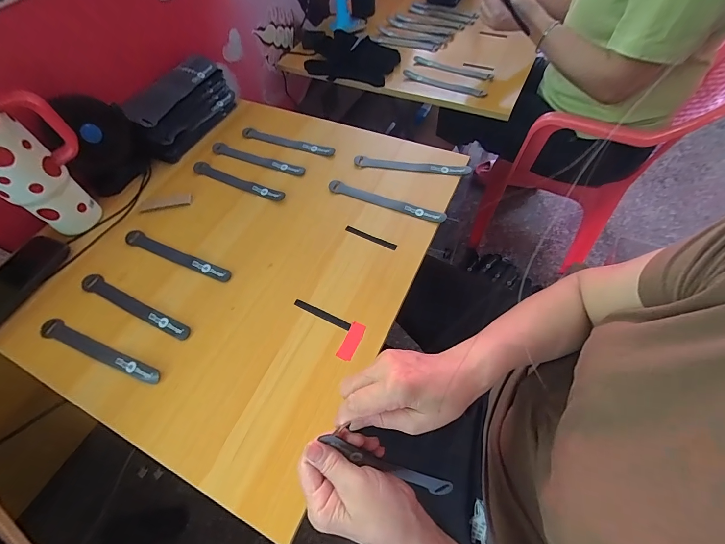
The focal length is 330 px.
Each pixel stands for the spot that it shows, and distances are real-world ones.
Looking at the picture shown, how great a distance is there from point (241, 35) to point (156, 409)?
2.618 feet

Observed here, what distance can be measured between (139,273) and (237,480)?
0.325 metres

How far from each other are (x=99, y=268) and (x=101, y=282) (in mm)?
26

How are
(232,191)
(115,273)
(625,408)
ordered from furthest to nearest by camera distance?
1. (232,191)
2. (115,273)
3. (625,408)

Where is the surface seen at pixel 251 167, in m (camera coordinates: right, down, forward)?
(-0.202, -0.191, 0.595)

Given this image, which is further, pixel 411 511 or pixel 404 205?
pixel 404 205

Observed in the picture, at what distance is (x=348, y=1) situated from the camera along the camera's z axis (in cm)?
90.8

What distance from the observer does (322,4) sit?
3.035 ft

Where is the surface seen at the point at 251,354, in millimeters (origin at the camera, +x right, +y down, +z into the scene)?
(-139, 103, 408)

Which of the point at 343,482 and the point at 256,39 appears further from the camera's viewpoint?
the point at 256,39

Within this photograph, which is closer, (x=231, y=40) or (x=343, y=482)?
(x=343, y=482)

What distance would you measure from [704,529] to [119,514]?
33.48 inches

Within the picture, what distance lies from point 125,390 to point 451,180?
55.7 cm

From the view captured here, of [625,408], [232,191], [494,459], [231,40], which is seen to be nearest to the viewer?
[625,408]

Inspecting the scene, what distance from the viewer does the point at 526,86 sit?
0.822 metres

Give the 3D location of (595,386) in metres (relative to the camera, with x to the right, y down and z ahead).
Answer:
(0.201, 0.099, 0.282)

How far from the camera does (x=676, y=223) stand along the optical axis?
117.9cm

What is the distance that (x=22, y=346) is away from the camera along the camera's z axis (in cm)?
42.7

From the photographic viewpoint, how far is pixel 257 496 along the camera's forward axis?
0.327m

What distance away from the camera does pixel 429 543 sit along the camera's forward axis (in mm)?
268

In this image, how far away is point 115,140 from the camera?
54.7cm

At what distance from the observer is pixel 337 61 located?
0.797m

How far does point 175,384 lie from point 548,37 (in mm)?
877
